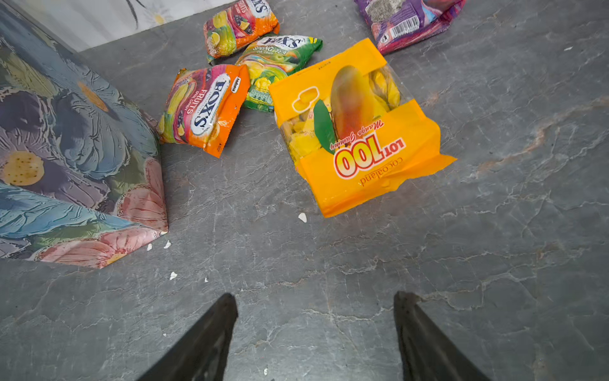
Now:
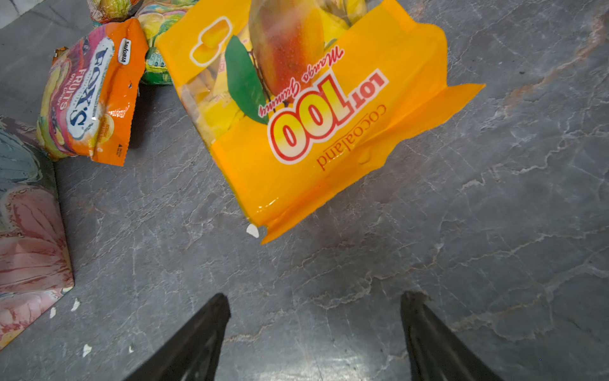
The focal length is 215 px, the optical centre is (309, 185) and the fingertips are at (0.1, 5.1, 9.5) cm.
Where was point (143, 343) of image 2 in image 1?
[215, 277]
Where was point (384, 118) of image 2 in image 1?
[401, 164]
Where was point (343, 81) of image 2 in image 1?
[380, 139]
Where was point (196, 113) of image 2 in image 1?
[290, 138]
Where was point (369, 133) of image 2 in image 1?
[391, 171]
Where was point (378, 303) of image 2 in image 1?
[379, 275]
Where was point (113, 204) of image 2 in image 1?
[203, 182]
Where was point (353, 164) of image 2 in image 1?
[379, 186]
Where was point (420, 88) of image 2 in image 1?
[423, 153]
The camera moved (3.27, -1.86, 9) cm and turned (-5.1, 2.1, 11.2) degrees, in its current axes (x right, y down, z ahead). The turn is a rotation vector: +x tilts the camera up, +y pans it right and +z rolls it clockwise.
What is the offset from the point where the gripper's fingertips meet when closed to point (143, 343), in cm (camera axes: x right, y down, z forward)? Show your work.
Match in image 1: (215, 277)
Lens distortion: small
Without the rotation = (215, 277) rotated by (5.1, -2.1, -11.2) degrees = (227, 273)
Disparity in x = 227 - 143 = 84 px
Pixels from centre = 227 - 309 = -82 px
Depth = (focal length · move right - pixels from centre · move ahead) / disparity = (215 · 3.27 - (-82) · 9) / 84 = (703.05 - (-738)) / 84 = 1441.05 / 84 = 17.2 cm
Right of the camera ≈ -13.4 cm
Down from the camera ≈ 11.9 cm
From the fingertips = (right, down, depth) - fingertips = (-13.4, 11.9, 17.2) - (0.1, 5.1, 9.5) = (-13.5, 6.8, 7.7) cm
Is that point where the fingertips would close? no
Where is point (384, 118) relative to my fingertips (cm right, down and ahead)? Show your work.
Match in image 1: (401, 164)
Lens distortion: small
Without the rotation = (401, 164) rotated by (5.1, -2.1, -11.2) degrees = (386, 128)
Disparity in y = 128 - 118 = 10 px
Pixels from centre = 128 - 185 = -57 px
Depth = (focal length · move down - pixels from centre · move ahead) / disparity = (215 · (-1.86) - (-57) · 9) / 10 = (-399.9 - (-513)) / 10 = 113.1 / 10 = 11.3 cm
Right of the camera ≈ 4.0 cm
Down from the camera ≈ -3.3 cm
From the fingertips = (right, down, depth) - fingertips = (4.0, -3.3, 11.3) - (0.1, 5.1, 9.5) = (3.9, -8.4, 1.8) cm
Is that point where the fingertips would close? no
